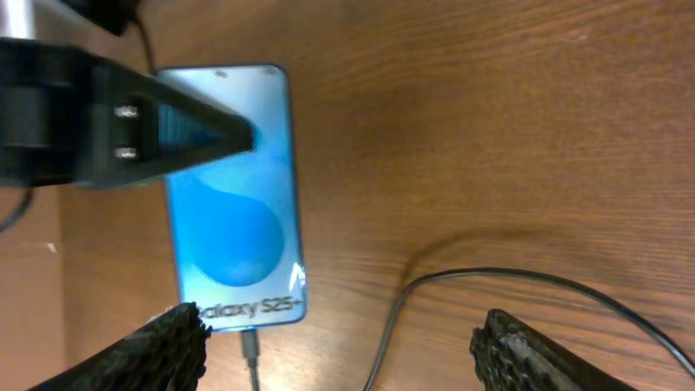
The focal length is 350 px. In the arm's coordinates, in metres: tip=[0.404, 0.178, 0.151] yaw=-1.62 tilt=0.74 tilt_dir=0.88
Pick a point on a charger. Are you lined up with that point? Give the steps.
Charger: pixel (532, 275)
Spot straight below the gripper: (492, 247)
Offset right in the image ≈ 0.024 m
Offset up in the image ≈ -0.014 m
Image right, in the arm's axes = (cos(yaw), sin(yaw)) = (cos(-1.62), sin(-1.62)) = (-0.049, -0.999)
Image up, in the arm's axes = (-sin(yaw), cos(yaw)) = (0.999, -0.049)
Move = offset right × image right + offset up × image up = 0.024 × (-0.049, -0.999) + (-0.014) × (0.999, -0.049) = (-0.015, -0.023) m
New position = tip + move = (0.404, 0.178) + (-0.015, -0.023) = (0.389, 0.155) m
Length of the move = √((-0.015)² + (-0.023)²) = 0.027 m
Lined up (within 0.02 m)? 0.027 ≥ 0.02, so no
